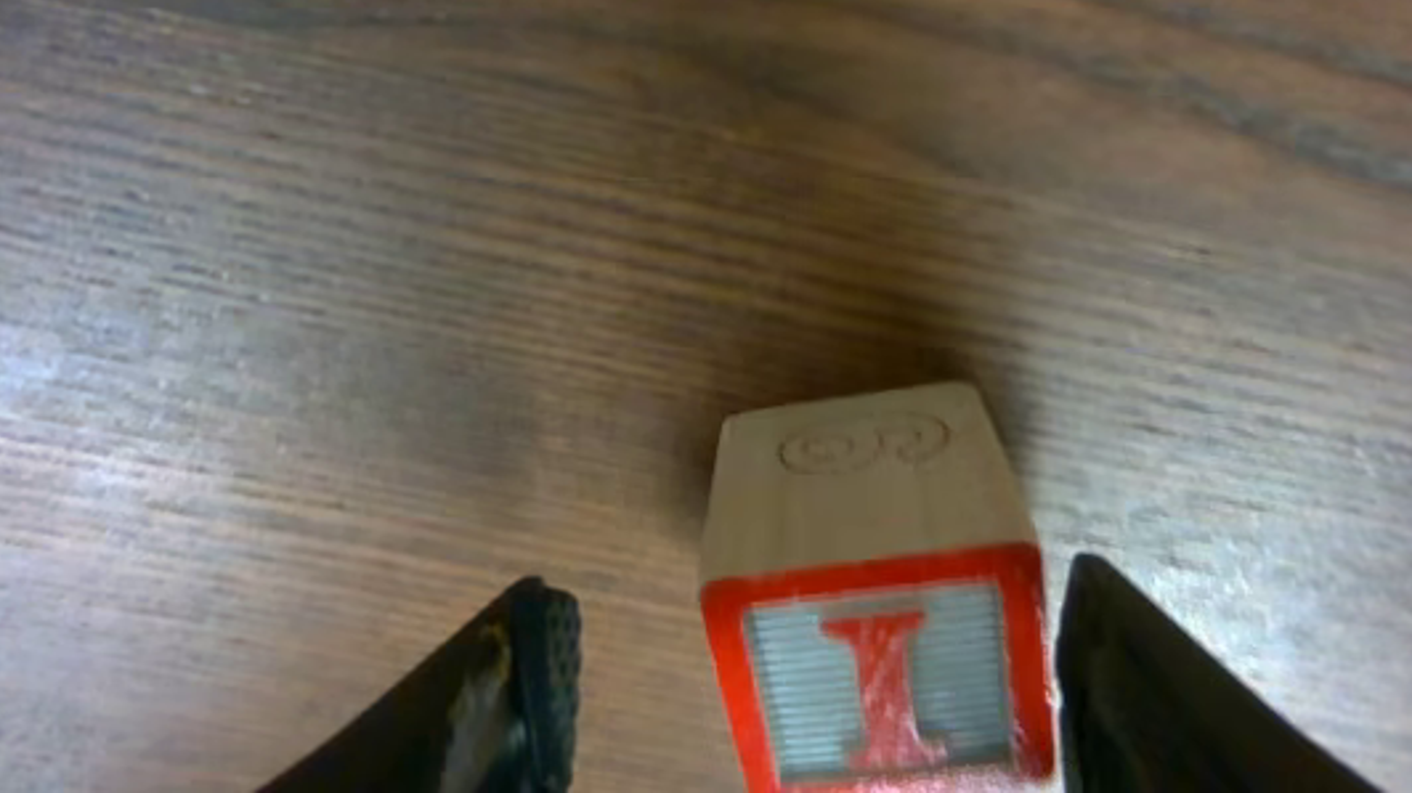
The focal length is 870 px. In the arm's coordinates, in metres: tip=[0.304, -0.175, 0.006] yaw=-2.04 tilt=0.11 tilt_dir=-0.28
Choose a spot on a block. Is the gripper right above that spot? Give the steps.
Block: pixel (871, 545)
Spot straight below the gripper: (777, 621)
Error right in the picture ≈ 0.009 m
Error up in the picture ≈ 0.019 m
Picture right, in the arm's axes = (cos(yaw), sin(yaw)) = (cos(-2.04), sin(-2.04)) = (-0.452, -0.892)
Picture up, in the arm's axes = (-sin(yaw), cos(yaw)) = (0.892, -0.452)
Move = error right * picture right + error up * picture up = 0.009 * (-0.452, -0.892) + 0.019 * (0.892, -0.452) = (0.013, -0.017) m
Target = tip + move = (0.304, -0.175) + (0.013, -0.017) = (0.317, -0.192) m
Length of the move = sqrt(0.013^2 + (-0.017)^2) = 0.021 m
Lined up (within 0.02 m)? 0.021 >= 0.02, so no
